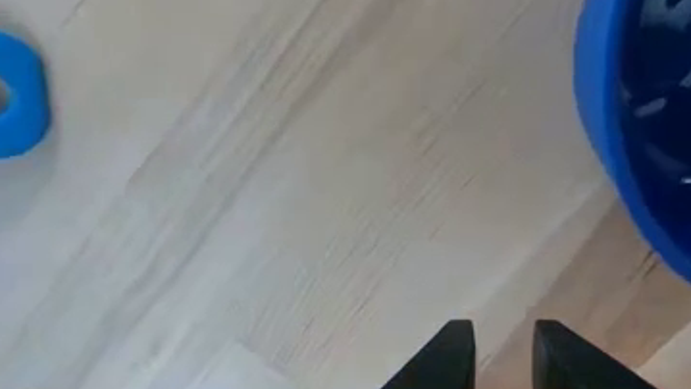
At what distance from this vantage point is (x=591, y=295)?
0.501ft

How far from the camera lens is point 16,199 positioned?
173 millimetres

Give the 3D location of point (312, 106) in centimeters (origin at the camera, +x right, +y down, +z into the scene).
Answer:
(-0.7, -2.1, 15.3)

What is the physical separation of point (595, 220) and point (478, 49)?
0.051m

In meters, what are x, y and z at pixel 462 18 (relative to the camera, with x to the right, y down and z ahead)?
(0.027, -0.040, 0.142)

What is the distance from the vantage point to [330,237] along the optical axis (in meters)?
0.161

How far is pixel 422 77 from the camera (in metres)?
0.147

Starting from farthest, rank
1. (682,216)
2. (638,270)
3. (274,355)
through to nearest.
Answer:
(274,355) > (638,270) > (682,216)

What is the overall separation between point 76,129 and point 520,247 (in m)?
0.112

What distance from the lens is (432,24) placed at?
0.143 metres

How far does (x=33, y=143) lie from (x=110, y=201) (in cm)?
2.1

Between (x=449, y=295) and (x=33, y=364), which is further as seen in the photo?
(x=33, y=364)

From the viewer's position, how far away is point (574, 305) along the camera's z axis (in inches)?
6.07

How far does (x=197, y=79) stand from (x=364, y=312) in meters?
0.070

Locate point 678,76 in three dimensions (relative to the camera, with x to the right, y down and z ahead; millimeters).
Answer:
(75, -27, 133)

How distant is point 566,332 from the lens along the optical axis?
9.5cm

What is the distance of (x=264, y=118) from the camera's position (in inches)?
6.14

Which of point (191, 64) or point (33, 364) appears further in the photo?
point (33, 364)

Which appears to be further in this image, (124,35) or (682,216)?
(124,35)

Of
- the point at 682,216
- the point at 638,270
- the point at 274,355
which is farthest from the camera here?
the point at 274,355

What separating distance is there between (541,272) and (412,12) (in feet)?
0.232

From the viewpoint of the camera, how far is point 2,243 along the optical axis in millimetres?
177
